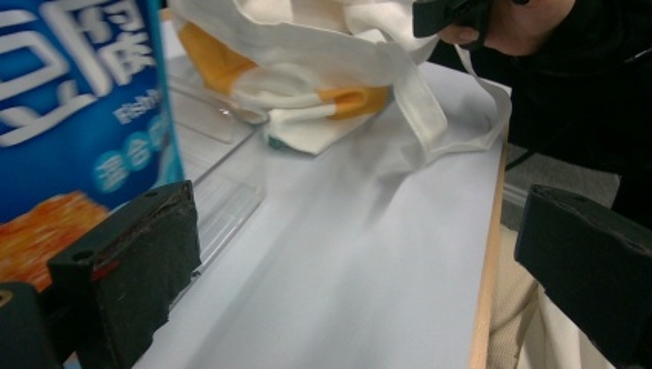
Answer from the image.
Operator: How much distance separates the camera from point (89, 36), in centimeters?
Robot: Approximately 12.3 cm.
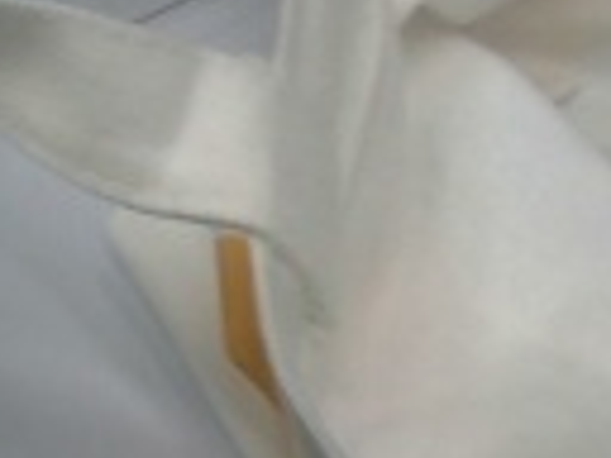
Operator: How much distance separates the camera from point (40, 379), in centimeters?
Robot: Approximately 22.5 cm.
